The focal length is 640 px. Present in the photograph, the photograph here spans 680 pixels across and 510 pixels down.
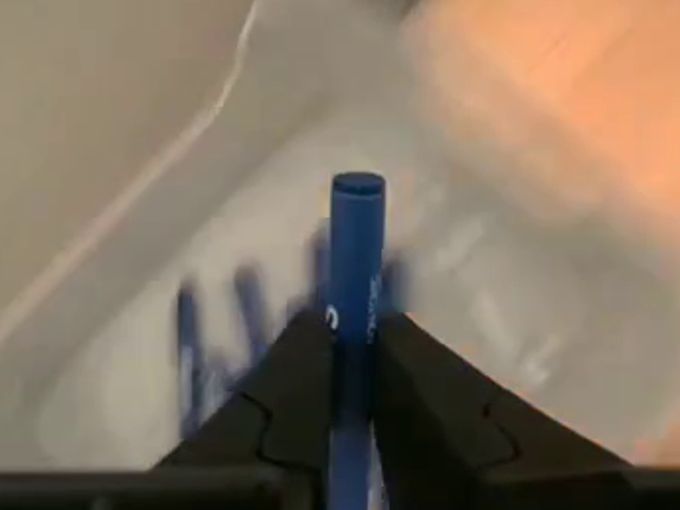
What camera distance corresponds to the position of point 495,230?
22.9 cm

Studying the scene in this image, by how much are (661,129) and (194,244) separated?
0.560 ft

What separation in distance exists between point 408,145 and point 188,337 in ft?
0.354

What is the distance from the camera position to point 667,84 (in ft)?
0.747

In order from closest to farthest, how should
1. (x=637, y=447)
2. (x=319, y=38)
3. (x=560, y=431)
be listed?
1. (x=560, y=431)
2. (x=637, y=447)
3. (x=319, y=38)

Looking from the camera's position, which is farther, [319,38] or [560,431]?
[319,38]

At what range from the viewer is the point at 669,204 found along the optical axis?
22.4 cm

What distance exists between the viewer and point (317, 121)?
238mm

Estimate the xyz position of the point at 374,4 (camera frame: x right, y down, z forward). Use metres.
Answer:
(0.012, -0.092, 0.233)

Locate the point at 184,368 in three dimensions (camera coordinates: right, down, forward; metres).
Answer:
(-0.058, 0.042, 0.236)

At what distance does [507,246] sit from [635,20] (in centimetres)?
9.3

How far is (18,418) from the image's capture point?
9.21 inches

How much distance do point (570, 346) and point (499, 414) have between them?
0.164 metres

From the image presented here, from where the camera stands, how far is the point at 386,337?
0.308ft

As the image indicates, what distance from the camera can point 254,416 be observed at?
69mm

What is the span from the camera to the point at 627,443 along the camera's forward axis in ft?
0.714

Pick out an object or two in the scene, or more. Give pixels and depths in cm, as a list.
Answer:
- slim dark blue pen (350, 297): 9.1 cm
